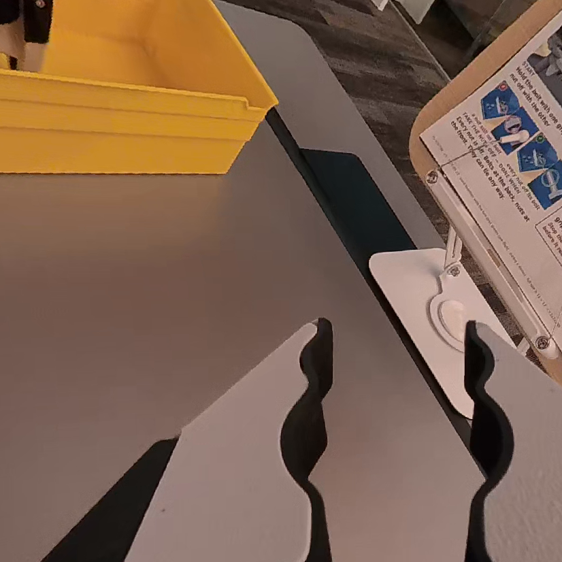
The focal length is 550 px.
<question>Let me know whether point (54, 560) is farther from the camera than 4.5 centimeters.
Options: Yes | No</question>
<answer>Yes</answer>
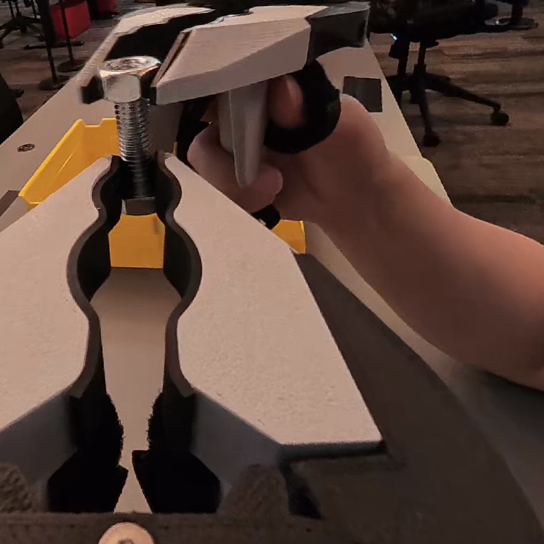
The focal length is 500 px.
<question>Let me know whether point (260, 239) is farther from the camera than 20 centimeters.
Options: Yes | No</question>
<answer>No</answer>
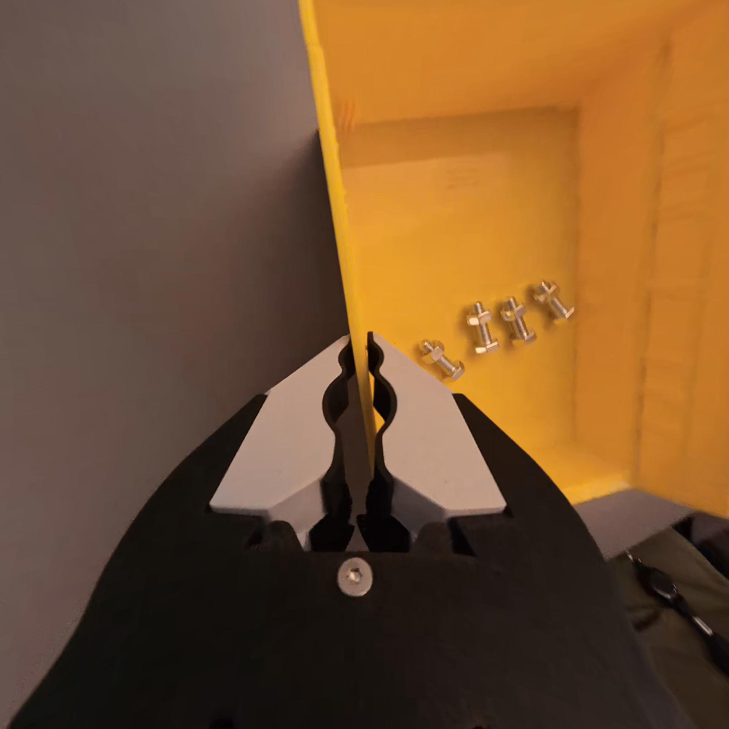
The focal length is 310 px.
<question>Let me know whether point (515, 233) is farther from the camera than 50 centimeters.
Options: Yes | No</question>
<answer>No</answer>
